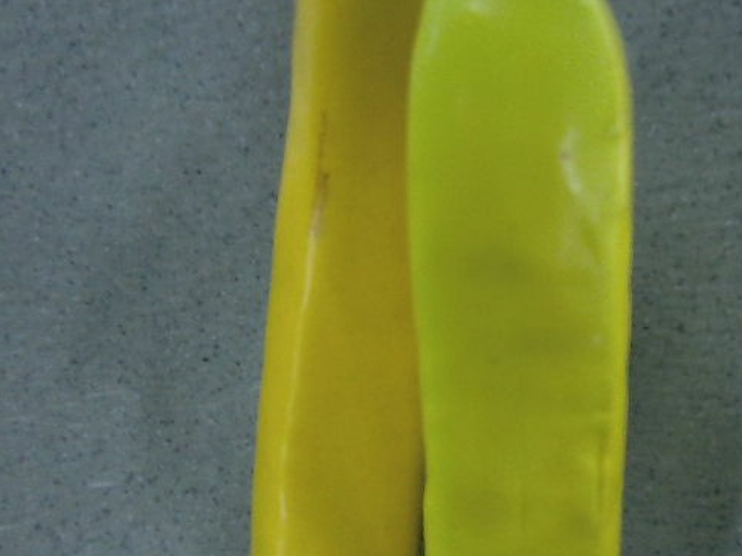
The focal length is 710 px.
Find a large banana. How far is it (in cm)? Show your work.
Position in the image: (519, 100)
Endpoints: (414, 290), (628, 290)
Apparent span = 628 - 414 = 214 px
Actual span ≈ 4.2 cm
Distance from the camera = focal length * actual span / apparent span = 710 * 4.2 / 214 = 13.9 cm
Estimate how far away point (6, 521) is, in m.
0.155
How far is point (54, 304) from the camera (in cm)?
15.7
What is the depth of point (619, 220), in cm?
13.4
